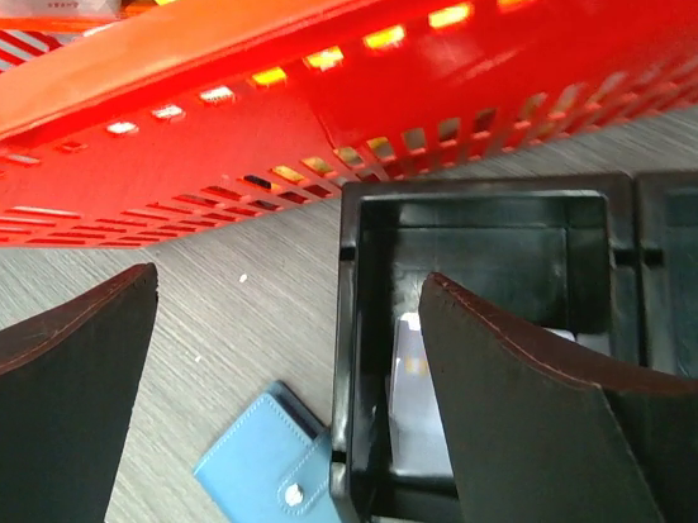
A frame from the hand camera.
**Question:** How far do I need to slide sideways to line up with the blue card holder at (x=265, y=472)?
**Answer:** left 1.4 centimeters

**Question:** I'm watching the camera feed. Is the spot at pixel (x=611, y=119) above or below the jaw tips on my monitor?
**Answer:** above

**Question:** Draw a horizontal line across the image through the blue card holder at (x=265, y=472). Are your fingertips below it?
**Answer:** no

